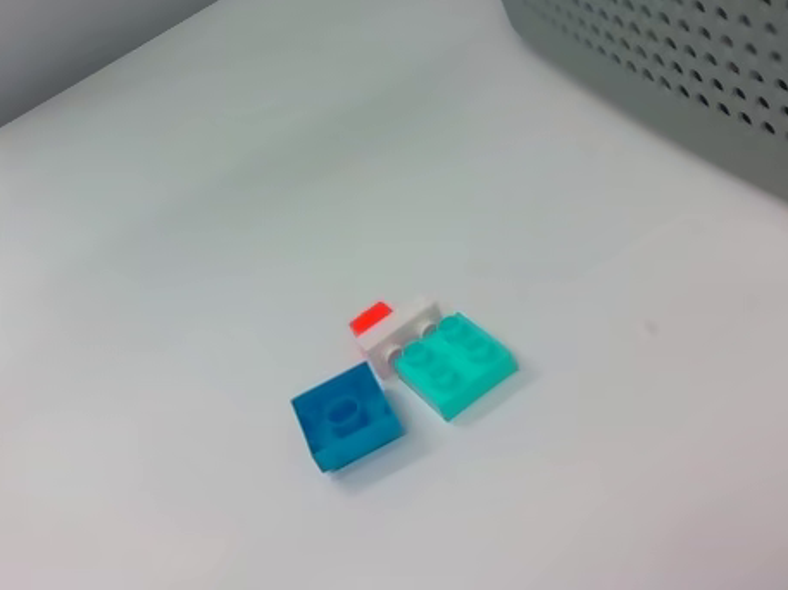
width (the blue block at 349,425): 32 millimeters
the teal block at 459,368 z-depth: 359 millimeters
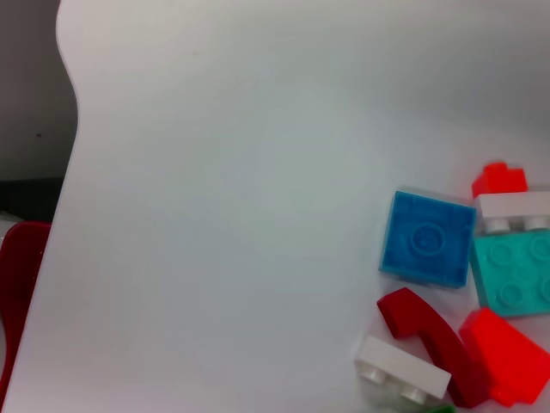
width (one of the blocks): 32 millimeters
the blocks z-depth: 204 millimeters
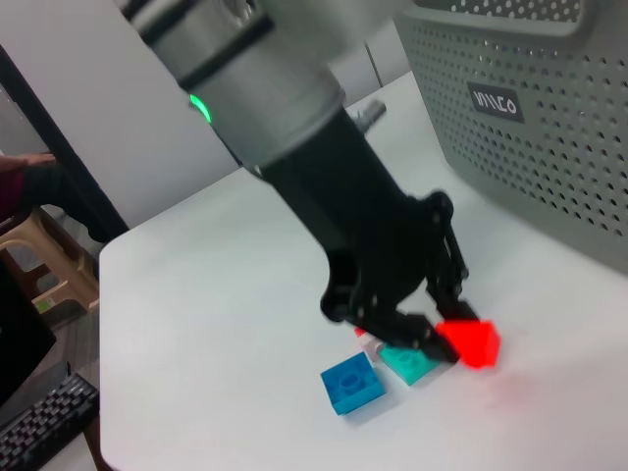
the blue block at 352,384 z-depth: 361 millimeters
